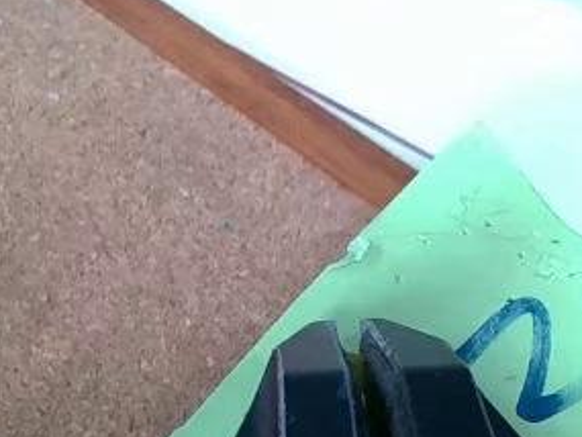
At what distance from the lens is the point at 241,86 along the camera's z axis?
0.823 ft

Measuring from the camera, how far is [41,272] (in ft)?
0.640

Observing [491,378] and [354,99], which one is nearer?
[491,378]

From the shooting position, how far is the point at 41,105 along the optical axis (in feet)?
0.790

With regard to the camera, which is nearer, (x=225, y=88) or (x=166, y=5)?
(x=225, y=88)

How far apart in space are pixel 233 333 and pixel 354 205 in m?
0.054

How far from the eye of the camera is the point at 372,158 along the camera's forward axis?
22.9 cm

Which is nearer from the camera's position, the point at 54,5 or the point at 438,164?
the point at 438,164

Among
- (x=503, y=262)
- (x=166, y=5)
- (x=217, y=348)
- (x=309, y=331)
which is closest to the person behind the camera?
(x=309, y=331)

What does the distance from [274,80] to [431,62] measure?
65 mm

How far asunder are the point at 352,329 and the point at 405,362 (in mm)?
41

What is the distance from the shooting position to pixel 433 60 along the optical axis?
0.286 metres

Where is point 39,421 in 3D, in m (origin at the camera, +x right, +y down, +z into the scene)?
(-0.054, 0.043, 0.166)

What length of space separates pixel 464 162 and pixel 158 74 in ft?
0.468

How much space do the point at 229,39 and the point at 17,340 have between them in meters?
0.144

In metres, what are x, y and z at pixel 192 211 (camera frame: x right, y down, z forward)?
(-0.026, -0.002, 0.213)

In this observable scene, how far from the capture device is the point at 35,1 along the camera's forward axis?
0.280 m

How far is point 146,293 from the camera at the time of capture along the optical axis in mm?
192

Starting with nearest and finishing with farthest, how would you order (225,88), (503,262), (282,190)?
(503,262) < (282,190) < (225,88)

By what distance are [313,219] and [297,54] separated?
8.9 centimetres

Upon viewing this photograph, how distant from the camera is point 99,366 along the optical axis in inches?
6.96

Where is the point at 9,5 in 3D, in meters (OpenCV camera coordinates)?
(-0.095, -0.072, 0.278)

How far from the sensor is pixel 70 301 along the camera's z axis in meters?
0.189
